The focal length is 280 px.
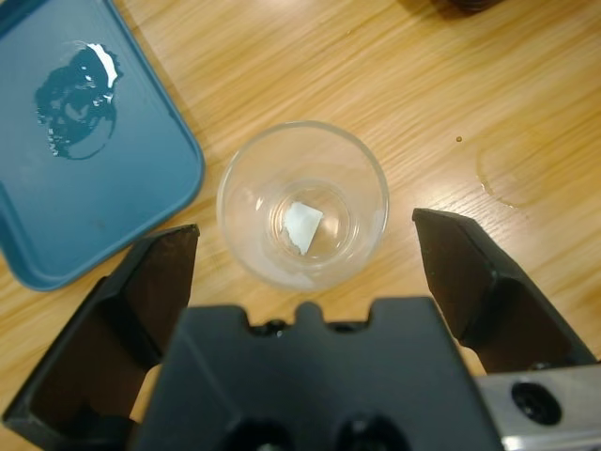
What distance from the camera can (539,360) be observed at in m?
0.07

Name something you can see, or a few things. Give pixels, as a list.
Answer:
- clear glass (302, 206)

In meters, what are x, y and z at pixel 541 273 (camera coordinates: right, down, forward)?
(0.159, 0.020, 0.187)

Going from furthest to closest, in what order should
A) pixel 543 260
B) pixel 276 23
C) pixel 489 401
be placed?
pixel 276 23 → pixel 543 260 → pixel 489 401

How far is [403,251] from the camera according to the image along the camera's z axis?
7.71 inches

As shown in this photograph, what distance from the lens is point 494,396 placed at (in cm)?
4.6

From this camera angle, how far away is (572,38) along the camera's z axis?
0.621ft

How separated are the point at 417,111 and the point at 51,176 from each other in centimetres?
28.5

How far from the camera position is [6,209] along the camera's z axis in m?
0.22

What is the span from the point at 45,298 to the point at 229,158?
0.19m

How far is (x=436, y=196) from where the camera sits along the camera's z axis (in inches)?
7.68

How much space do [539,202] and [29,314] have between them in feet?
1.29

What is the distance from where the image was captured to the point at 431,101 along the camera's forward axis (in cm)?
19.7

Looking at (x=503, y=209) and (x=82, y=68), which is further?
(x=82, y=68)

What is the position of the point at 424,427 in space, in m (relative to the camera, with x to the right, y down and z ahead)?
(0.017, 0.026, 0.039)

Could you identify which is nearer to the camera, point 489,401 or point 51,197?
point 489,401

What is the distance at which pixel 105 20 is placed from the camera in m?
0.22

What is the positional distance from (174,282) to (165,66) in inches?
7.96
